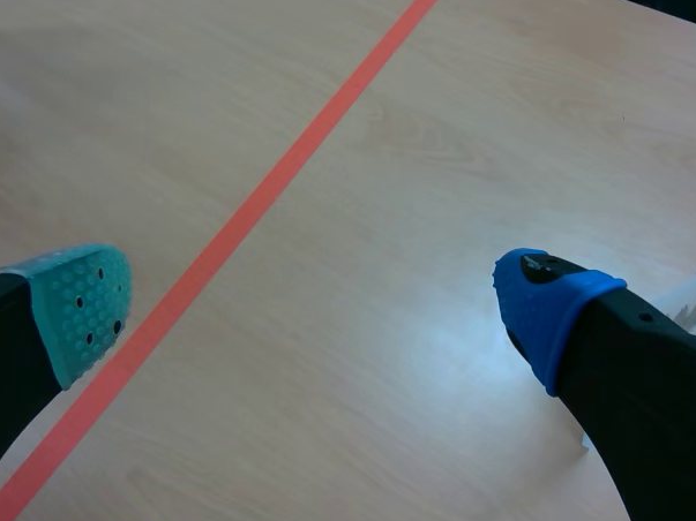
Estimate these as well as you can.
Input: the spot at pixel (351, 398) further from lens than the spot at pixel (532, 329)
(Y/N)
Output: Y
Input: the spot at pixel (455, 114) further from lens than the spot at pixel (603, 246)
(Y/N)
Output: Y
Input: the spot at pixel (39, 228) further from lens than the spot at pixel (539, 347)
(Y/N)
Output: Y
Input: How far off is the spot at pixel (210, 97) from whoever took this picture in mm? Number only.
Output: 413
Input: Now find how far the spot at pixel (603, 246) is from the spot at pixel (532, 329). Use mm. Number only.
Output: 310
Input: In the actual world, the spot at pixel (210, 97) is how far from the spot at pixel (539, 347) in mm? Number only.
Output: 398
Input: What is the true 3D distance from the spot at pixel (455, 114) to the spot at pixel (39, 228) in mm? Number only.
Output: 361
